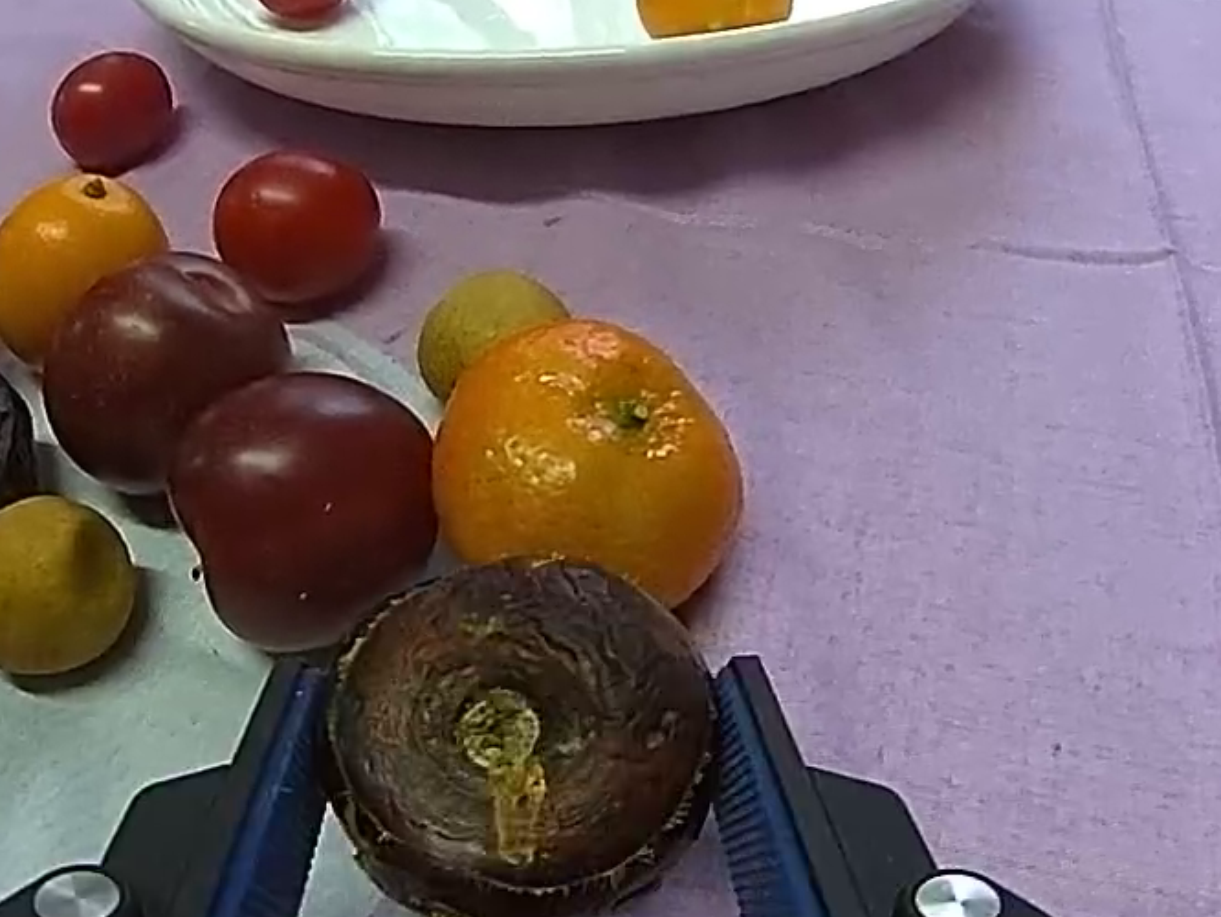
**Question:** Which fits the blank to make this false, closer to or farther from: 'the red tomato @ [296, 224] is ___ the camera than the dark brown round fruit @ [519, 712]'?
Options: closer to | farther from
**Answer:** closer to

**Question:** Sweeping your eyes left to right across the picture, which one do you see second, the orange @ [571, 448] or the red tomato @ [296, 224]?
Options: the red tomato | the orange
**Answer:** the orange

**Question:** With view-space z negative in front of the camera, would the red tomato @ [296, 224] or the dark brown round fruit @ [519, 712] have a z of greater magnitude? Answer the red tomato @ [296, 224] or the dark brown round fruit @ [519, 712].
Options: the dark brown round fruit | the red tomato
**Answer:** the red tomato

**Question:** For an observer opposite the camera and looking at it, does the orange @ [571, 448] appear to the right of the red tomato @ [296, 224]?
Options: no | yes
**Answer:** no

